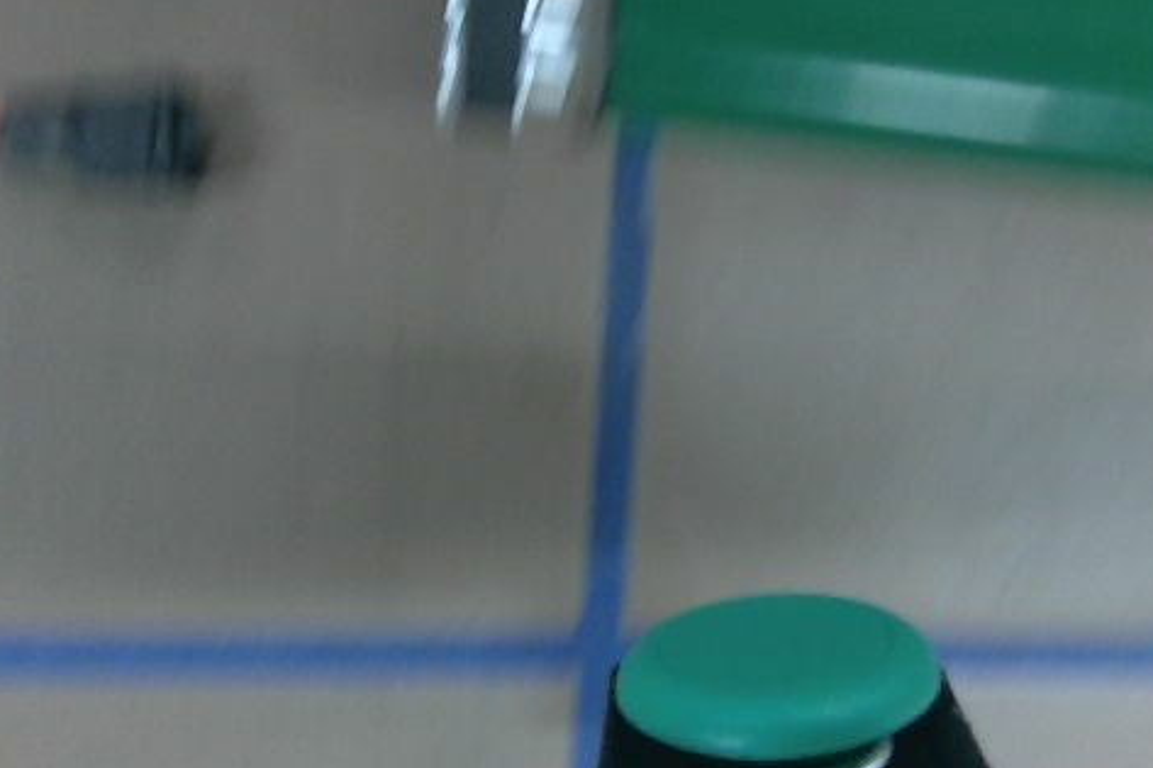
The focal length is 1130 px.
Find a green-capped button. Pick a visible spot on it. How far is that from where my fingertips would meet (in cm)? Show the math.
Where the fingertips would meet: pixel (774, 734), depth ≈ 16.0 cm
Green-capped button: pixel (759, 679), depth ≈ 13.6 cm
Forward = object depth − fingertip depth = 13.6 − 16.0 = -2.4 cm
Right of the fingertips ≈ -0.4 cm
Down from the fingertips ≈ -1.5 cm
Straight-line distance = √(forward² + right² + down²) = √((-2.4)² + (-0.4)² + (-1.5)²) = 2.9 cm
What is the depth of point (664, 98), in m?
0.212
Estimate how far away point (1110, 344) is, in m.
0.300
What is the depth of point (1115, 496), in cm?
30.3
